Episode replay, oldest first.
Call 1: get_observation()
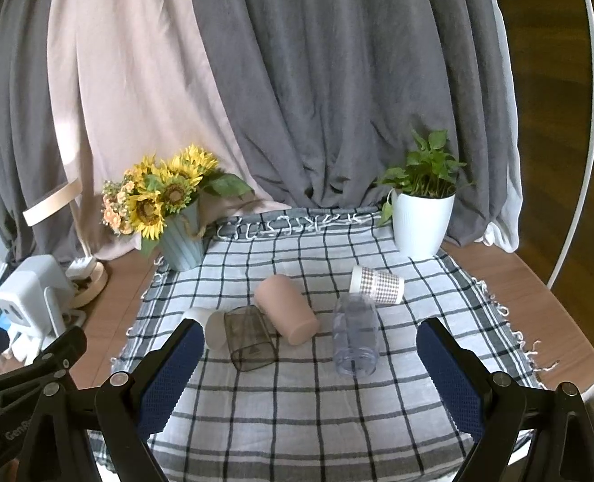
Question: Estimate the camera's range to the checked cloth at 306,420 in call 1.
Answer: Around 31.4 cm

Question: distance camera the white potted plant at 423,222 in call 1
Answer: Around 52.2 cm

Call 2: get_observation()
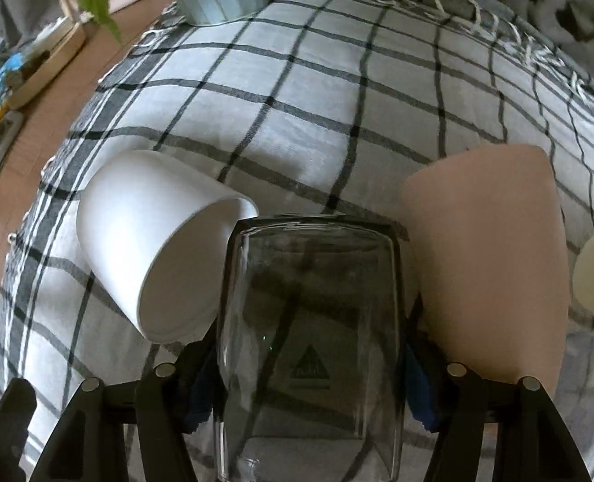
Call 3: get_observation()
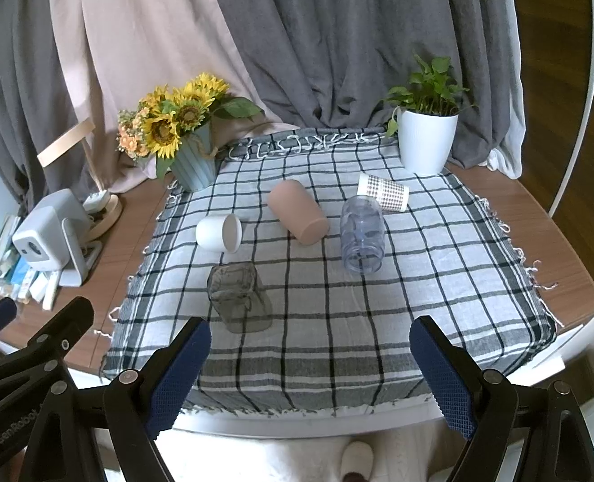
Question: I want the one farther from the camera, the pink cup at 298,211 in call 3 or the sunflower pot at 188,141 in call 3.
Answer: The sunflower pot

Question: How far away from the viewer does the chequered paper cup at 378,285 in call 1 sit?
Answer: Around 45.4 cm

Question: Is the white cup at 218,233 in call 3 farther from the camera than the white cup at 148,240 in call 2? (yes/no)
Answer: Yes

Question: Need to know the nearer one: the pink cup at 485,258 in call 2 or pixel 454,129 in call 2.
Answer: The pink cup at 485,258 in call 2

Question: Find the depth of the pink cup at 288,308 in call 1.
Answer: Around 42.5 cm

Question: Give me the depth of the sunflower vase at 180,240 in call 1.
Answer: Around 58.7 cm

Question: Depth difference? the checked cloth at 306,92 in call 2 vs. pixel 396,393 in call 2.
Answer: Around 9.3 cm

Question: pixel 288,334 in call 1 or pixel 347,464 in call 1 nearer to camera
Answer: Pixel 347,464 in call 1

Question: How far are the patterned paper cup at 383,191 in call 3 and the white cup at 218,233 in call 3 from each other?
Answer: Around 29.6 cm

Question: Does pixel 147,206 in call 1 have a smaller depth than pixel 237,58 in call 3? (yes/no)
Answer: Yes

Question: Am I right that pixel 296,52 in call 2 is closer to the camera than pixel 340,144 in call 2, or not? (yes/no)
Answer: No

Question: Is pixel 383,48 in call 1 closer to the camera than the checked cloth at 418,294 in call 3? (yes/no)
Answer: No

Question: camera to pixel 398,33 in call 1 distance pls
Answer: Around 44.3 cm

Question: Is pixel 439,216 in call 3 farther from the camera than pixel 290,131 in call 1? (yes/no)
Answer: No

